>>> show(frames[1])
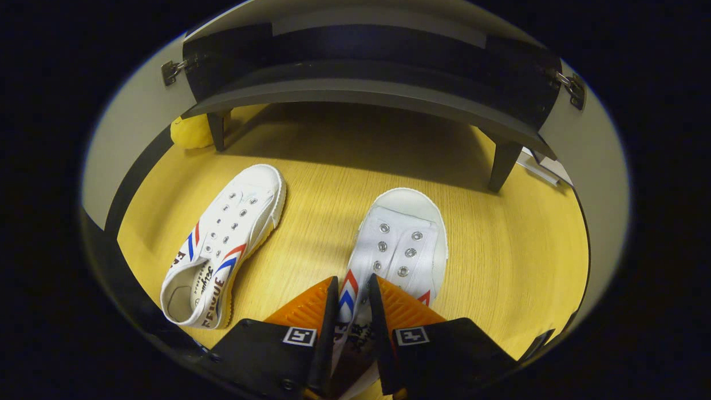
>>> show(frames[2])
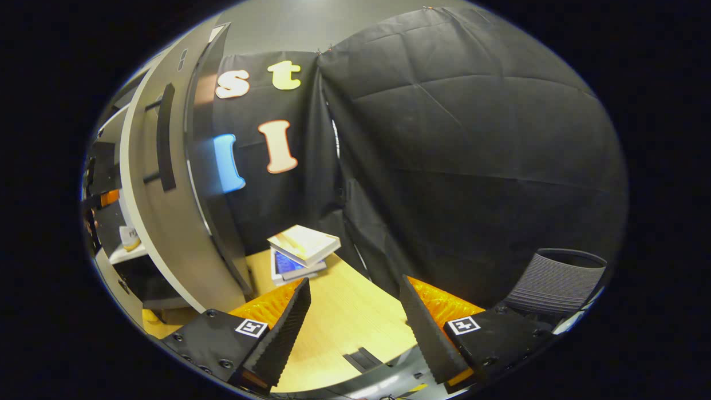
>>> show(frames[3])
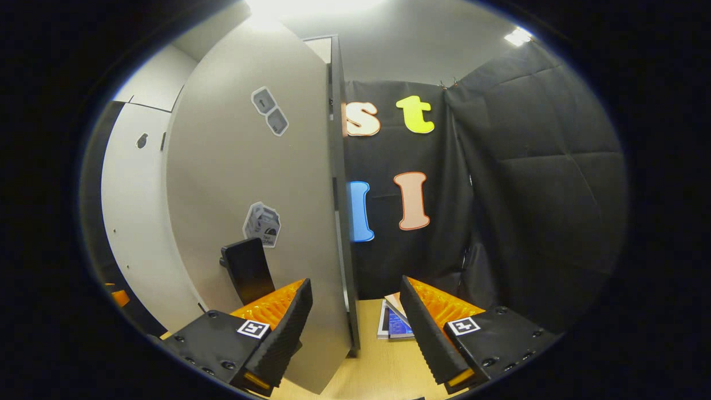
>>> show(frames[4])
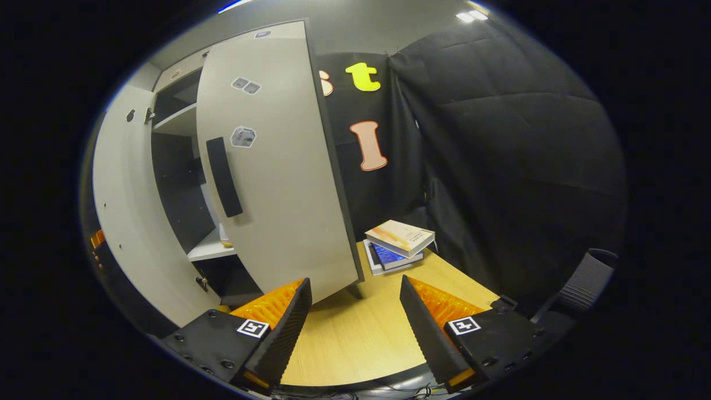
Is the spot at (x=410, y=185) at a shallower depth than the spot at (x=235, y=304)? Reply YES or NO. NO
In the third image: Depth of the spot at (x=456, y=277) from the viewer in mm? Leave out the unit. 814
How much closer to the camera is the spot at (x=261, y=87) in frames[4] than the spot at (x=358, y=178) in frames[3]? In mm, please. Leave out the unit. 560
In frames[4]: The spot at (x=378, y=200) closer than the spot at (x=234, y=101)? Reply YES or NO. NO
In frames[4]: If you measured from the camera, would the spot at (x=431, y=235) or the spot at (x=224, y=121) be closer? spot at (x=224, y=121)
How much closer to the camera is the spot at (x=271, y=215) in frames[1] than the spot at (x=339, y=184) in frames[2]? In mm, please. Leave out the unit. 870
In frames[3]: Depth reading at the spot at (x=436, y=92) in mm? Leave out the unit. 861
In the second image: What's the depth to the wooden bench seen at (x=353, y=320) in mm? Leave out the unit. 389
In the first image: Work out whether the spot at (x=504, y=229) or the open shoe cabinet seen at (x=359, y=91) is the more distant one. spot at (x=504, y=229)
